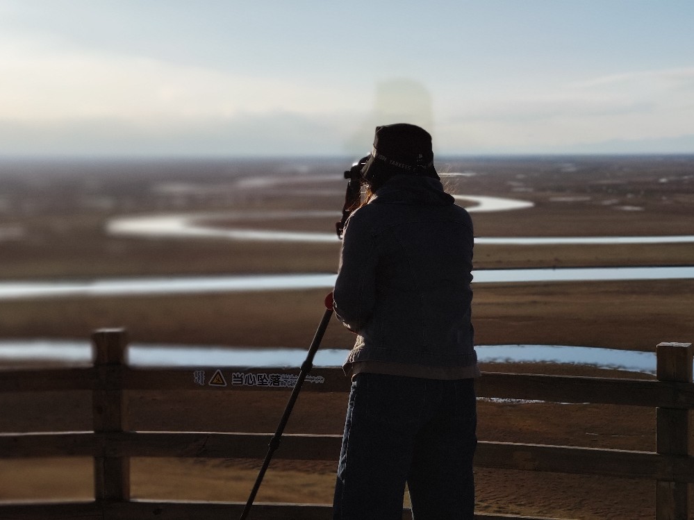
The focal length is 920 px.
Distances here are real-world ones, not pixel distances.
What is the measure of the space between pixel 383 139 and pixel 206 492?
18.7 ft

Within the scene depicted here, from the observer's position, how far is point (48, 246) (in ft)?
149

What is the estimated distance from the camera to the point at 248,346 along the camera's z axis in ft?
56.1

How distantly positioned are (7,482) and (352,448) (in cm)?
638

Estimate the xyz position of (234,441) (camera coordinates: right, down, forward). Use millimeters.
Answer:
(-572, 921, 4648)

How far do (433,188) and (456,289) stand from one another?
0.34 m

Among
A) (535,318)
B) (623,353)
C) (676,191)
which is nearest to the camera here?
(623,353)

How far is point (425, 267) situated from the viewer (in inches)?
113

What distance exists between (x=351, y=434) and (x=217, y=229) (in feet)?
150

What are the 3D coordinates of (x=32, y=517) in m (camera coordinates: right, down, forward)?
(-1.63, 1.33, 4.74)

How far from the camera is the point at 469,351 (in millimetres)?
2969

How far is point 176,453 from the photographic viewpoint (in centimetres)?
470

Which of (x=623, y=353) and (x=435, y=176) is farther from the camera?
(x=623, y=353)

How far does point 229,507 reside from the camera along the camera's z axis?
460 cm

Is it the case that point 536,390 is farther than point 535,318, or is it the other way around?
point 535,318

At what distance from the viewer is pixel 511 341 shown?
16.1 m

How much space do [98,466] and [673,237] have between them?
35.6 metres

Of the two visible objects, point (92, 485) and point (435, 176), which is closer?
point (435, 176)

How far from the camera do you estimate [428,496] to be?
3045 millimetres

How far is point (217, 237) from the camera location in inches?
1693

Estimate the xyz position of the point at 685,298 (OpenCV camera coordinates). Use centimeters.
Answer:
(810, 93, 2192)

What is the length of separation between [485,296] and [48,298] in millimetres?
13016

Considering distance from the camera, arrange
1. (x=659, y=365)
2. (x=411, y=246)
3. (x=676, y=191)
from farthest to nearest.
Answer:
1. (x=676, y=191)
2. (x=659, y=365)
3. (x=411, y=246)
